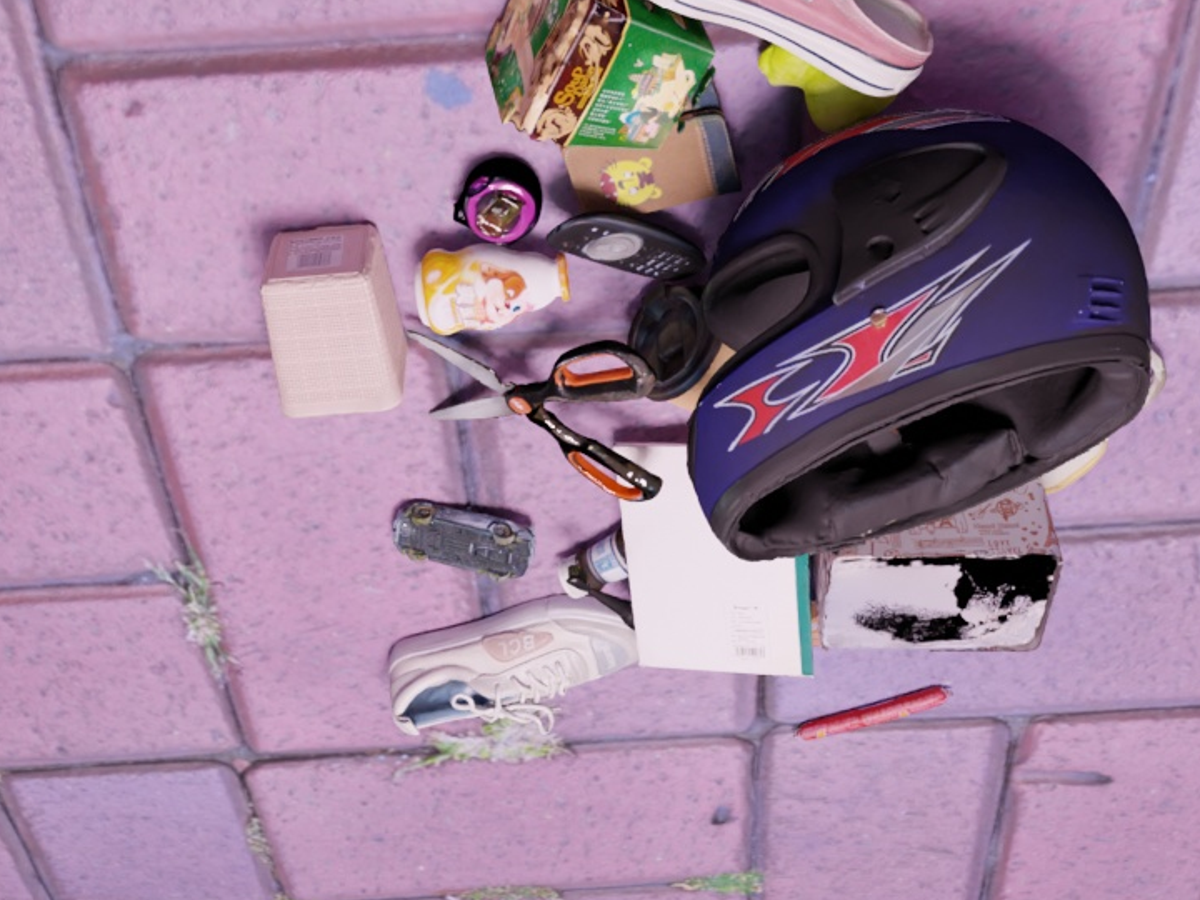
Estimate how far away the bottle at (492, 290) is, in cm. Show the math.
Opposite edges: (417, 294), (568, 278)
Real size across the view ≈ 11.0 cm
Size in pixels = √((568 - 417)² + (294 - 278)²) = 152 px
Focal length ≈ 1530 px
Distance from the camera = focal length · real size / size in pixels = 1530 · 11.0 / 152 = 110.7 cm
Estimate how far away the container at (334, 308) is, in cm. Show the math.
Opposite edges: (335, 224), (335, 415)
Real size across the view ≈ 13.8 cm
Size in pixels = 415 - 224 = 191 px
Distance from the camera = focal length · real size / size in pixels = 1530 · 13.8 / 191 = 110.5 cm
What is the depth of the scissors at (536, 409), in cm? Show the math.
Opposite edges: (417, 330), (643, 500)
Real size across the view ≈ 21.1 cm
Size in pixels = √((643 - 417)² + (500 - 330)²) = 283 px
Distance from the camera = focal length · real size / size in pixels = 1530 · 21.1 / 283 = 114.1 cm
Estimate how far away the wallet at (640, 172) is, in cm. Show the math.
Opposite edges: (569, 179), (731, 133)
Real size across the view ≈ 11.5 cm
Size in pixels = √((731 - 569)² + (179 - 133)²) = 168 px
Distance from the camera = focal length · real size / size in pixels = 1530 · 11.5 / 168 = 104.7 cm
